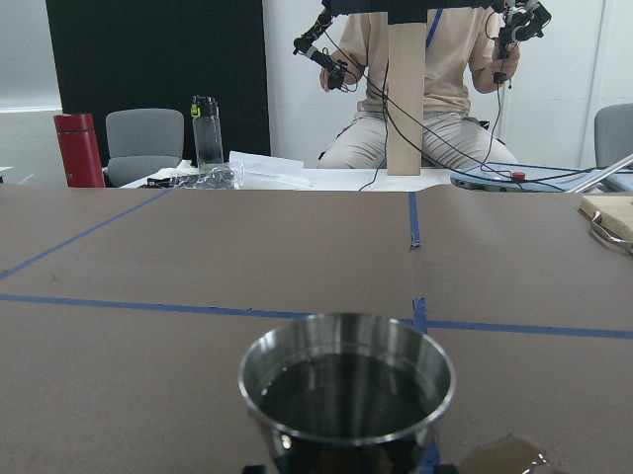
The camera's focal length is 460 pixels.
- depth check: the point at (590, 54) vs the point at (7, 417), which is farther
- the point at (590, 54)
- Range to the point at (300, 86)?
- 251.7 centimeters
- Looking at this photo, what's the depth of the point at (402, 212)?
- 61.0 centimeters
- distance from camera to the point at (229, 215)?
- 62.2 centimeters
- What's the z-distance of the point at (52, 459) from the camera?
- 23.1 centimeters
